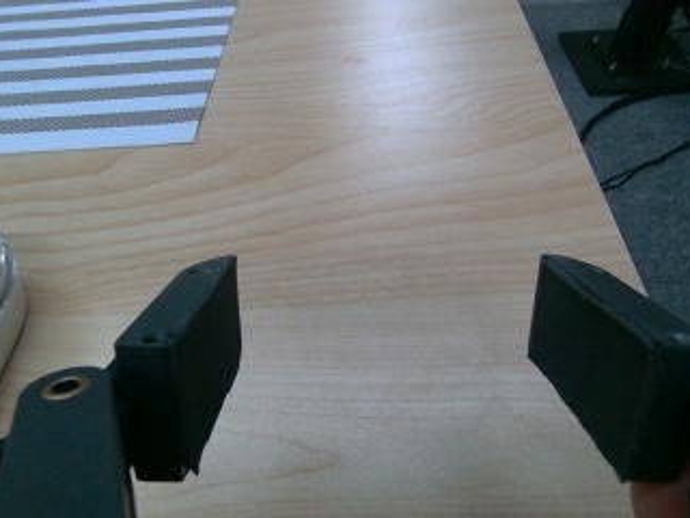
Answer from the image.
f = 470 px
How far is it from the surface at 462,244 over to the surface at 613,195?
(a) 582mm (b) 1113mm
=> (b) 1113mm
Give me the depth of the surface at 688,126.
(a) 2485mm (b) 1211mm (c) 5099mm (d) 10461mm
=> (b) 1211mm
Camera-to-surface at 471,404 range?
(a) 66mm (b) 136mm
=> (b) 136mm
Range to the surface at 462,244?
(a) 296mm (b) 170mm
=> (b) 170mm
